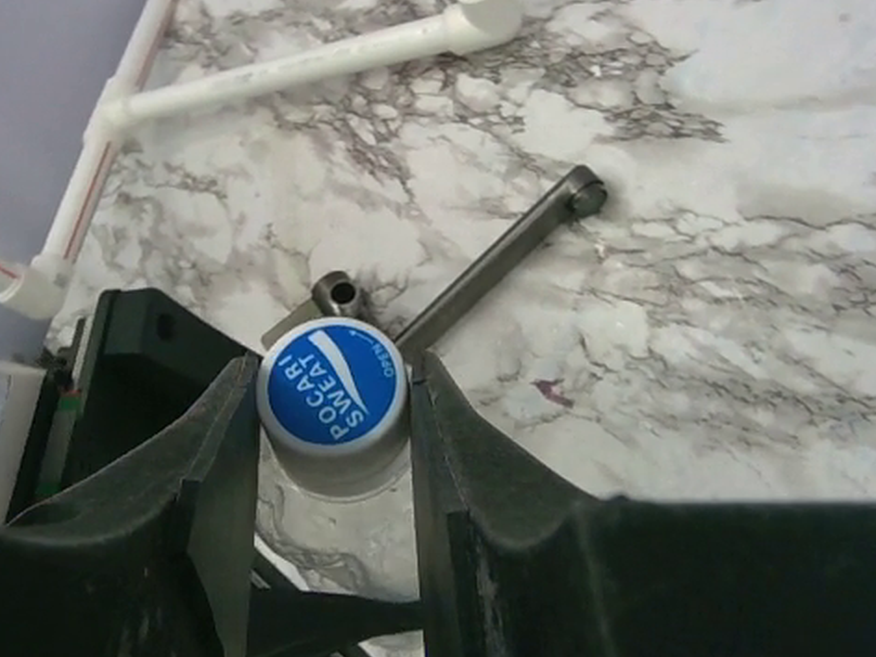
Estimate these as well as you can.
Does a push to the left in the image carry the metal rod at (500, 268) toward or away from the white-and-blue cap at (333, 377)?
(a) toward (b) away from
(a) toward

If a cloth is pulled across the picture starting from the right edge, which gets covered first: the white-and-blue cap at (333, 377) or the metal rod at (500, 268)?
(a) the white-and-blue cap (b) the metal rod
(b) the metal rod

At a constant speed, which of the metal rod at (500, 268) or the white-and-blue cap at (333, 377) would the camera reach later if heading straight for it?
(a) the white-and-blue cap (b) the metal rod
(b) the metal rod

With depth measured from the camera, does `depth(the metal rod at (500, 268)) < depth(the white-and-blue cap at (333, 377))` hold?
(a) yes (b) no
(b) no

